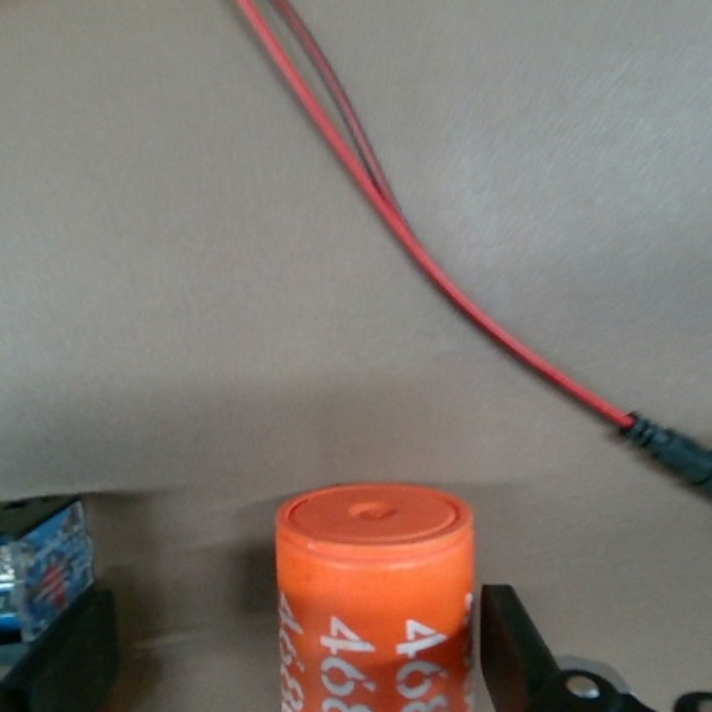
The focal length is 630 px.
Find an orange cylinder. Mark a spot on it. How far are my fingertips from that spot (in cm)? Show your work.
Where the fingertips would meet: at (301, 602), depth ≈ 16.4 cm
Orange cylinder: at (373, 556), depth ≈ 12.2 cm
Ahead = object depth − fingertip depth = 12.2 − 16.4 = -4.2 cm
Right of the fingertips ≈ 1.7 cm
Down from the fingertips ≈ -2.5 cm
Distance = √(ahead² + right² + down²) = √((-4.2)² + 1.7² + (-2.5)²) = 5.2 cm
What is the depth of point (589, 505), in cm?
16.7
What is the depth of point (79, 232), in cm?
16.1
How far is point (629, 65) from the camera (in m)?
0.157
